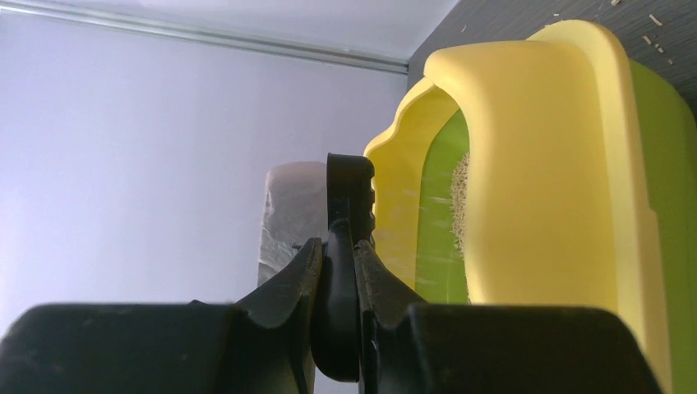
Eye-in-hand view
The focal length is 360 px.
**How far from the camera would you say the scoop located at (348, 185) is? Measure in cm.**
about 19.3 centimetres

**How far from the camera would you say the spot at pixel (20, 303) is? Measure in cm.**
about 80.7 centimetres

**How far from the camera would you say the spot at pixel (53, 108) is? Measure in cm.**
about 79.8 centimetres

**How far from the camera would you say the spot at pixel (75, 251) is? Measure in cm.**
about 81.8 centimetres

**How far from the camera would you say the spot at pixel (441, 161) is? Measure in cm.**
about 41.8 centimetres

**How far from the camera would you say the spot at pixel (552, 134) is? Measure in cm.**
about 17.3 centimetres

